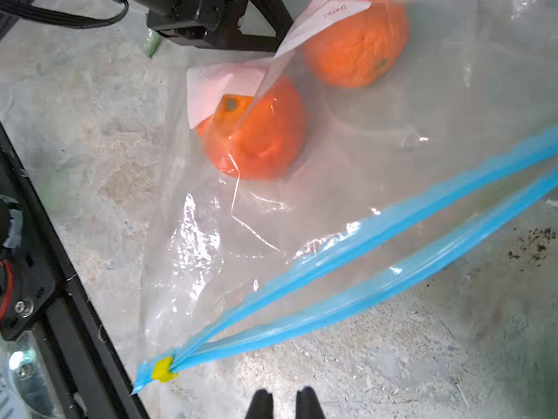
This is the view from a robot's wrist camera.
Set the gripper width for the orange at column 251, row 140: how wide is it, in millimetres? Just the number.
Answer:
71
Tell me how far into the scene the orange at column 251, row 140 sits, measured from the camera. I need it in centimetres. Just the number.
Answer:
21.2
